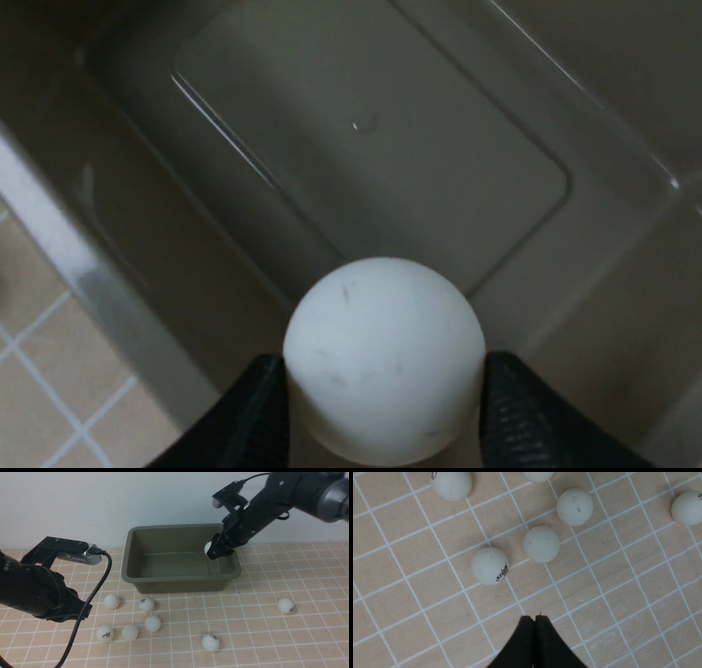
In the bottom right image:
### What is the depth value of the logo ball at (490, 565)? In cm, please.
Its depth is about 24.0 cm.

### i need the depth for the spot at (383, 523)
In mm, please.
Depth: 262 mm.

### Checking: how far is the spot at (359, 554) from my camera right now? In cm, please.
Estimated at 25.7 cm.

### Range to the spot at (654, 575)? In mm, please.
Roughly 309 mm.

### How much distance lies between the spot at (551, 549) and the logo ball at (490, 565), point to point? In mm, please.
Estimated: 64 mm.

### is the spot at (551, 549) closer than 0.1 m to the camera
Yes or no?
No.

